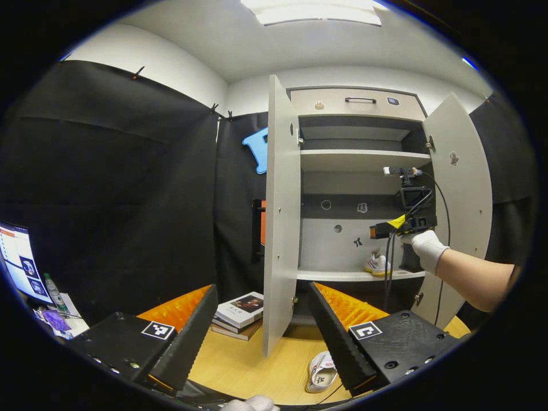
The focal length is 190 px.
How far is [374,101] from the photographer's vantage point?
0.472 m

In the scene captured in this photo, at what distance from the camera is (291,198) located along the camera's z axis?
40.5 cm

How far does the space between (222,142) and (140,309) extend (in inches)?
45.47

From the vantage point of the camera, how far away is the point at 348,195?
680mm

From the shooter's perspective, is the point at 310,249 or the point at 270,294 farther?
the point at 310,249

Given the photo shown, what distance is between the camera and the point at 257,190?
1001 millimetres

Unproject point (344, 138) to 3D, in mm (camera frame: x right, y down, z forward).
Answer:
(303, -326, 694)

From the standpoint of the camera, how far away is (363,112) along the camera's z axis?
484 mm

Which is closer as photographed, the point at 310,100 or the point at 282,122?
the point at 282,122

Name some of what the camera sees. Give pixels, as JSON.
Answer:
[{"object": "wooden table", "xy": [247, 365]}, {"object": "monitor", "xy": [19, 260]}]

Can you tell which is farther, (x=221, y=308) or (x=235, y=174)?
(x=235, y=174)

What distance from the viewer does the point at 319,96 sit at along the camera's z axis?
52.6 cm

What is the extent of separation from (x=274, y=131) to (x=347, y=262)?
0.616m

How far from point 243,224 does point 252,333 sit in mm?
643

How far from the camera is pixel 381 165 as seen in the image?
576 millimetres

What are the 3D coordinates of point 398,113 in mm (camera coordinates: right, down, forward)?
(436, -366, 449)

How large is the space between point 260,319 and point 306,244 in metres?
0.401

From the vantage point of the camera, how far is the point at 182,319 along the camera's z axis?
0.084 metres
